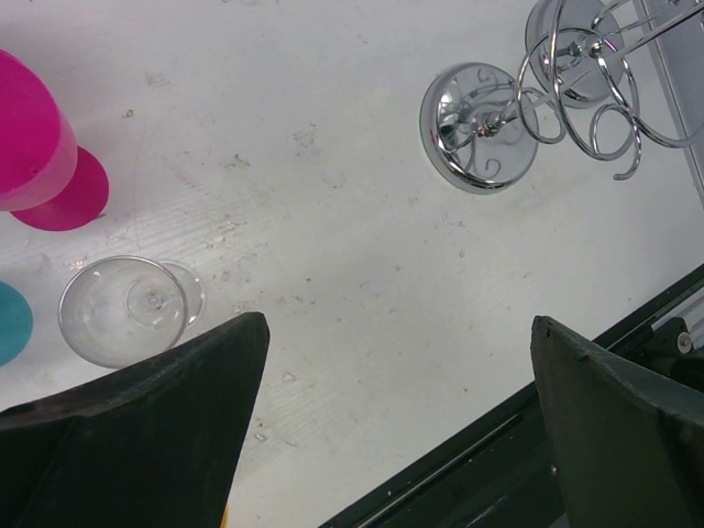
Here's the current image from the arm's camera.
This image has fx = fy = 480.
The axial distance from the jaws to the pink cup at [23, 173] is 11 centimetres.
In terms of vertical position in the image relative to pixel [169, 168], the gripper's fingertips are further down.
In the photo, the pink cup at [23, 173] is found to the left of the gripper.
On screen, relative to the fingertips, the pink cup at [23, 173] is higher.
